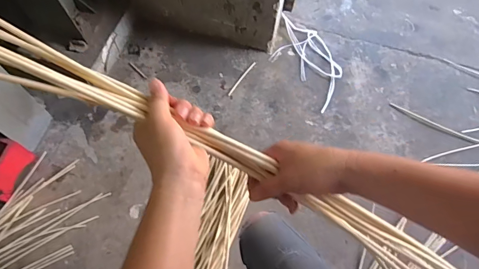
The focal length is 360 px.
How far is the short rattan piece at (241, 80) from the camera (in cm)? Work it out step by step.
Edges: (255, 61), (227, 96)
True size ≈ 20.9 cm
Size in pixels = sqrt((255 - 227)^2 + (96 - 61)^2) = 45 px
Depth = focal length * true size / size in pixels = 360 * 20.9 / 45 = 167.2 cm
